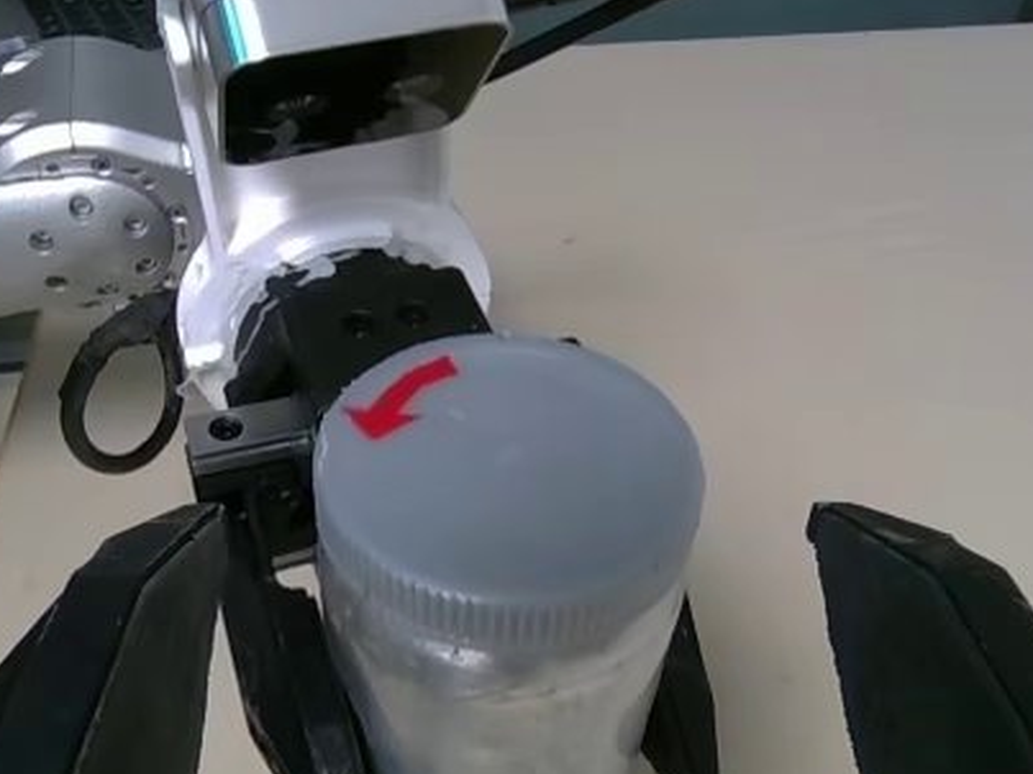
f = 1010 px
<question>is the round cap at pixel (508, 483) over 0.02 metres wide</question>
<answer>Yes.</answer>
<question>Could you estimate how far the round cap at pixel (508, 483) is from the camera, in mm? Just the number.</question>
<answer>125</answer>
